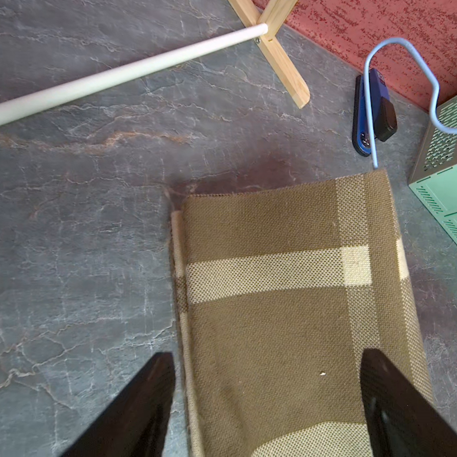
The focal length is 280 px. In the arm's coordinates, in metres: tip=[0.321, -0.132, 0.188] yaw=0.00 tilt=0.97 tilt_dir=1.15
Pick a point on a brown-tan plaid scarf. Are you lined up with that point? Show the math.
Brown-tan plaid scarf: at (294, 289)
Spot straight below the gripper: (160, 342)
Gap right in the picture ≈ 0.073 m
Gap up in the picture ≈ 0.035 m
Picture right, in the arm's axes = (cos(yaw), sin(yaw)) = (cos(0.00), sin(0.00)) = (1.000, 0.000)
Picture up, in the arm's axes = (-sin(yaw), cos(yaw)) = (0.000, 1.000)
Move = gap right · picture right + gap up · picture up = 0.073 · (1.000, 0.000) + 0.035 · (0.000, 1.000) = (0.073, 0.035) m
Goal = tip + move = (0.321, -0.132) + (0.073, 0.035) = (0.394, -0.097) m
Length of the move = √(0.073² + 0.035²) = 0.081 m
Lined up (within 0.02 m)? 0.081 ≥ 0.02, so no
